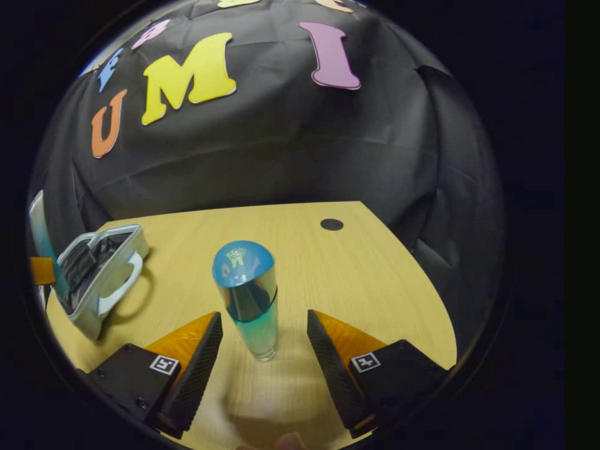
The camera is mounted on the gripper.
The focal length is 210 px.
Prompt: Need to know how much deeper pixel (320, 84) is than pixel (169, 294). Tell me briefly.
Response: The depth gap between pixel (169, 294) and the farther pixel (320, 84) is 159 millimeters.

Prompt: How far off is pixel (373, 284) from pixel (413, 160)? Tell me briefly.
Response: The distance from pixel (413, 160) to pixel (373, 284) is 578 millimeters.

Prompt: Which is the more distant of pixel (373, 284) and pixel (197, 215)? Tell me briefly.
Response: Of pixel (373, 284) and pixel (197, 215), the more distant from the viewpoint is pixel (197, 215).

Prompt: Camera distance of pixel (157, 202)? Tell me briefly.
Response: In camera coordinates, pixel (157, 202) has a depth of 593 millimeters.

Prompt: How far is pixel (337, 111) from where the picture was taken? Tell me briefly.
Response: Pixel (337, 111) has a depth from the camera of 486 millimeters.

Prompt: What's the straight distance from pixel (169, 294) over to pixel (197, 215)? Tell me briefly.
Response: A string stretched from pixel (169, 294) to pixel (197, 215) would measure 359 millimeters.

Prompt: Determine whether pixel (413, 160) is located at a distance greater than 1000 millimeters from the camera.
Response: No

